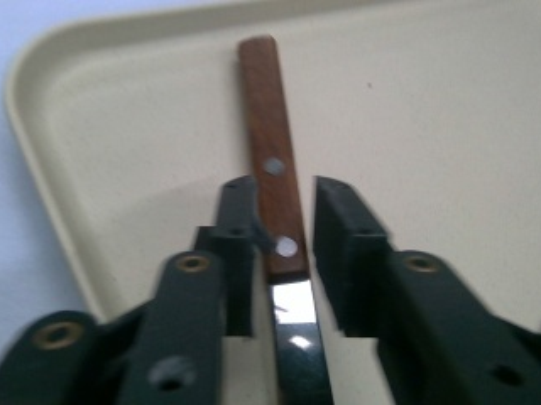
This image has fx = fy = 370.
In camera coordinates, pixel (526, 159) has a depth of 195 millimetres.
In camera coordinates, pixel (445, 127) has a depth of 184 millimetres.
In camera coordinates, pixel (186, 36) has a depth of 148 millimetres.
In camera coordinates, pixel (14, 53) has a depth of 124 millimetres.
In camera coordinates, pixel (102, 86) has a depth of 127 millimetres.
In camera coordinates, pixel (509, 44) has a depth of 245 millimetres.
